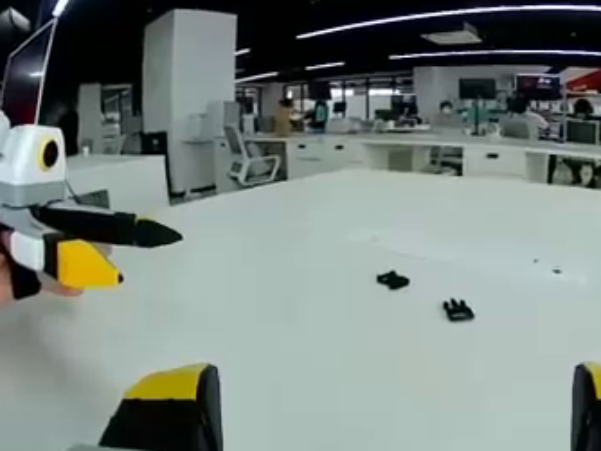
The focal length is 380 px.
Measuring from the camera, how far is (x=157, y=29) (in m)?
4.476

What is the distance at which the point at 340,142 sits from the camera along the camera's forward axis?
9.294ft

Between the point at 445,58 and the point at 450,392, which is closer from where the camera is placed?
the point at 450,392

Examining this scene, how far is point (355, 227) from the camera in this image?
573mm

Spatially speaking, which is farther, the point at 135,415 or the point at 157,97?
the point at 157,97

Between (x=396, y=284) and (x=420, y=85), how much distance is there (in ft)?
15.426

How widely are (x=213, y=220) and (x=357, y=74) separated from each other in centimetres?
468.2

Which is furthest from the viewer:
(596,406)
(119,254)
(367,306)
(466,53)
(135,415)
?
(466,53)

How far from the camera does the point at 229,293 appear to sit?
0.371 m

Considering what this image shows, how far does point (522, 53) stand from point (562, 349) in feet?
17.982

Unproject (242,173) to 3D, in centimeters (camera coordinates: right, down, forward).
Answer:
(-54.1, -46.2, 338.0)

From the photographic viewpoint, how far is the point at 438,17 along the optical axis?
4.247 metres

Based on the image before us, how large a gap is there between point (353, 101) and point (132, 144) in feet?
10.537

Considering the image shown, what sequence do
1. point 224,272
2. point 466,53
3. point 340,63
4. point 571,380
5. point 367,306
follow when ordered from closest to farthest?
point 571,380, point 367,306, point 224,272, point 466,53, point 340,63

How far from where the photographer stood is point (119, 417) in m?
0.085

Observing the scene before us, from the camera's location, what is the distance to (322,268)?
0.426 metres

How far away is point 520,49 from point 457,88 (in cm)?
129.0

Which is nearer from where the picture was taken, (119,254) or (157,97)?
(119,254)

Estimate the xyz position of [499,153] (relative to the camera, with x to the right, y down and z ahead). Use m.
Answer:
(1.210, -0.447, 2.055)

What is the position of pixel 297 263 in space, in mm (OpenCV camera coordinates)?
(-4, 45, 447)

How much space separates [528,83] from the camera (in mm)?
4106

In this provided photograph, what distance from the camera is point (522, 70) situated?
13.813 feet

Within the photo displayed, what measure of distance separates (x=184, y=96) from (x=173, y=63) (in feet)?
1.475
